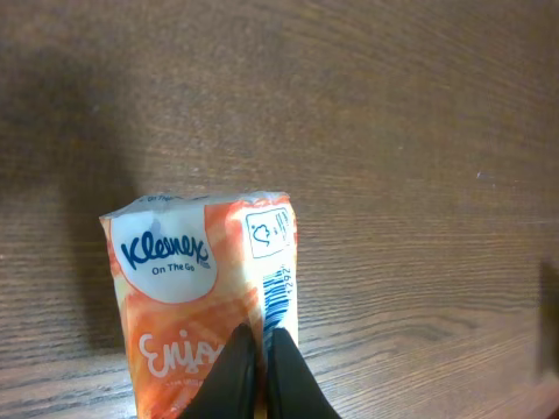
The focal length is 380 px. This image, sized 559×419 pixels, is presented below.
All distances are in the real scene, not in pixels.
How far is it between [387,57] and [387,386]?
19.4 centimetres

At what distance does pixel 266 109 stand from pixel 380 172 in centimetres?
8.3

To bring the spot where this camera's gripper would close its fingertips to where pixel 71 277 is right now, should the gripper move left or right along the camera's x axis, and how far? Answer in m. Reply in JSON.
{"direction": "left", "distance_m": 0.066}

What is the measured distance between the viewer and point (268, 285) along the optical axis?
0.09 m

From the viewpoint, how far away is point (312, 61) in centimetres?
18.4

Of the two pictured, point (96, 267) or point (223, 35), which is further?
point (223, 35)

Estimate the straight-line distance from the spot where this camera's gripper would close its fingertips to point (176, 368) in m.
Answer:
0.02

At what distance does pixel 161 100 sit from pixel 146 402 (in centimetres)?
10.2

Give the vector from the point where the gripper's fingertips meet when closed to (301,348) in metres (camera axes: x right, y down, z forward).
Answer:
(0.016, 0.034, 0.093)

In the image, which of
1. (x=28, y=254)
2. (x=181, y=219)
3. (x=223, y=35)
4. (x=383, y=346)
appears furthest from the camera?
(x=383, y=346)

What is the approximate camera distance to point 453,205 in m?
0.27

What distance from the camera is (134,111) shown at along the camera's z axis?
0.14m

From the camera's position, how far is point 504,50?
0.30m

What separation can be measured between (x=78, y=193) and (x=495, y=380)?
34.3cm

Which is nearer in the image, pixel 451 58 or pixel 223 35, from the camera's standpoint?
pixel 223 35

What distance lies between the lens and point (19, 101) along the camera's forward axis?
114 millimetres

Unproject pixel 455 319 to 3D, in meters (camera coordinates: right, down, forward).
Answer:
(0.125, 0.078, 0.275)

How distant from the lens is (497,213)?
0.996 feet

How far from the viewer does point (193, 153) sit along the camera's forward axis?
0.15 m

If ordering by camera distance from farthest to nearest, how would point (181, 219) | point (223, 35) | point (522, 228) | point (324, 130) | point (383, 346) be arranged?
1. point (522, 228)
2. point (383, 346)
3. point (324, 130)
4. point (223, 35)
5. point (181, 219)

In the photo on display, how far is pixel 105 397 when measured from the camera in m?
0.13

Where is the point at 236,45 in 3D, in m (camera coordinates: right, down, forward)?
(-0.018, -0.069, 0.159)

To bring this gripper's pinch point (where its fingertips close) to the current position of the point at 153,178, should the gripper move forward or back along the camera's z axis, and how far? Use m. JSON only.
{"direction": "forward", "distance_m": 0.046}

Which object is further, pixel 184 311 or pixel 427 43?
pixel 427 43

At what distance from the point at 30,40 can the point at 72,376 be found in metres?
0.11

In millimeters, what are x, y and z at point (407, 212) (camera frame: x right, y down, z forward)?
(77, 2, 234)
